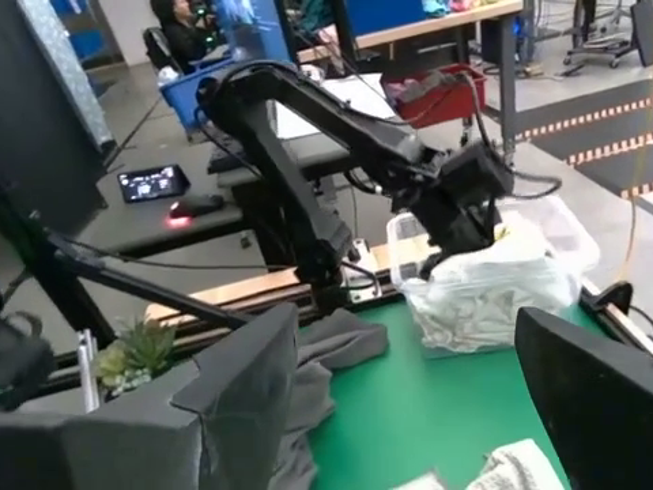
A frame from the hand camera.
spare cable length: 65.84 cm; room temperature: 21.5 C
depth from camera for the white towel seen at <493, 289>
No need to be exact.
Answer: Approx. 535 millimetres.
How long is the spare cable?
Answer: 65.84 cm
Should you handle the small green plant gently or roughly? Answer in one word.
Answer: Gently
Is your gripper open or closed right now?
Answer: Your gripper is open, with a wide gap between its two dark fingers.
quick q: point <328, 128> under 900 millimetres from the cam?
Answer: Yes.
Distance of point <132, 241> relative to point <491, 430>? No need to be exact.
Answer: Approx. 838 millimetres.
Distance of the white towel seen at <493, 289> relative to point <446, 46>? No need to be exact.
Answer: Approx. 2493 millimetres.
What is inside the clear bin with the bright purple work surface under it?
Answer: White cloths, but the surface is green.
